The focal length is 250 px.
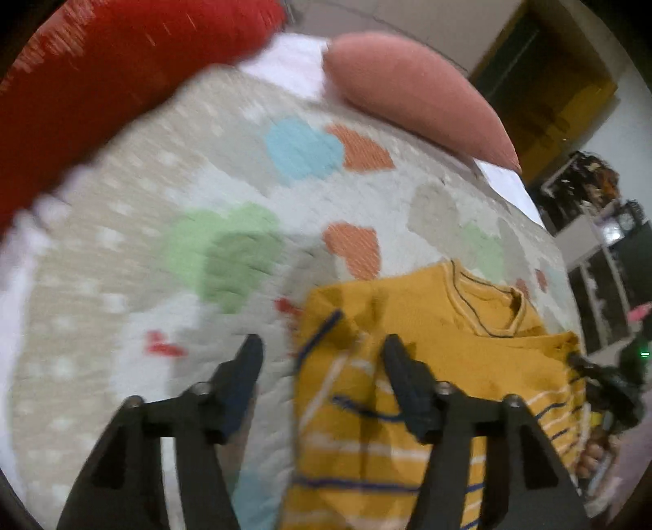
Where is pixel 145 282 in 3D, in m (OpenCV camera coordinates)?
(-0.112, 0.005, 0.129)

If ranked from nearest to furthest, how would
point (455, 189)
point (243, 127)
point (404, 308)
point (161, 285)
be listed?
1. point (161, 285)
2. point (404, 308)
3. point (243, 127)
4. point (455, 189)

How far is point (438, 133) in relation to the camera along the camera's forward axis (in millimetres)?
340

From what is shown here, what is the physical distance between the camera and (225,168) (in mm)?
193

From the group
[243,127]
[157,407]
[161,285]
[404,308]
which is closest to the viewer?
[157,407]

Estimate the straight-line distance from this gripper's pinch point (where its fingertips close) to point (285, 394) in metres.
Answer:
0.043

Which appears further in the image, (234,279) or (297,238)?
(297,238)

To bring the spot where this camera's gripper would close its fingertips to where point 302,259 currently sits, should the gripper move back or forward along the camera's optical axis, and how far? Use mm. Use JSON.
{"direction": "forward", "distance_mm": 52}

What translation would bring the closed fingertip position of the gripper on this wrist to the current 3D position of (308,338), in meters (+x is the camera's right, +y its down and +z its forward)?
(-0.009, 0.004, 0.016)

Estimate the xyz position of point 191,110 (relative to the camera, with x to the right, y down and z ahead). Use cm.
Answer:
(-14.8, -18.3, 20.8)

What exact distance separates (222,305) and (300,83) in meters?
0.448

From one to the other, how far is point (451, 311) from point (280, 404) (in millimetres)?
157

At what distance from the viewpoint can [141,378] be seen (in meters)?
0.105

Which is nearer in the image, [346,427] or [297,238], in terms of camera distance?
[346,427]

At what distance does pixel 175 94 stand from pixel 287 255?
260 millimetres

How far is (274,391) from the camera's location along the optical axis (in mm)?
133

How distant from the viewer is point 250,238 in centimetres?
17.4

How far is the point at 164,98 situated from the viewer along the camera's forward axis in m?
0.195

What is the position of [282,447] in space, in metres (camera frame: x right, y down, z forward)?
(-0.023, 0.099, 0.117)

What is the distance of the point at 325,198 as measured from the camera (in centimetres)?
21.8

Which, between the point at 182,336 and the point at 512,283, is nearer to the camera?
the point at 182,336

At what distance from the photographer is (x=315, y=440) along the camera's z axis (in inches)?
4.37

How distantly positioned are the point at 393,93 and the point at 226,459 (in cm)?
44.7

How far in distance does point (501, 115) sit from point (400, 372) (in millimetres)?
3467

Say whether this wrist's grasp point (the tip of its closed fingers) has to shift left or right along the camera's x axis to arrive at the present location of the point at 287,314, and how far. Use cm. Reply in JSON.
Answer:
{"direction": "left", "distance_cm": 2.2}

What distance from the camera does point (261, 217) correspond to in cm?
18.5

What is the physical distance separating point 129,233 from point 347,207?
0.183 metres
